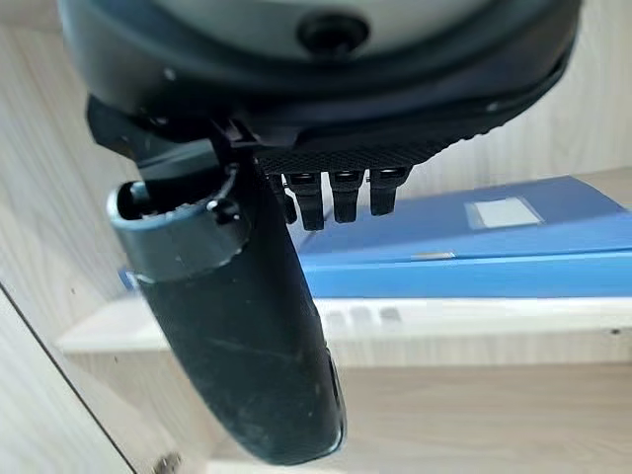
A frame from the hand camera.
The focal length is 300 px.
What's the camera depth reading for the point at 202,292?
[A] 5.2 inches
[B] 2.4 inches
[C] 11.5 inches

[B]

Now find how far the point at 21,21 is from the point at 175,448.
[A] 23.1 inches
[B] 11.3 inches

[A]

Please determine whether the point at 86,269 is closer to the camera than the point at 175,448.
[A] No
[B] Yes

[B]

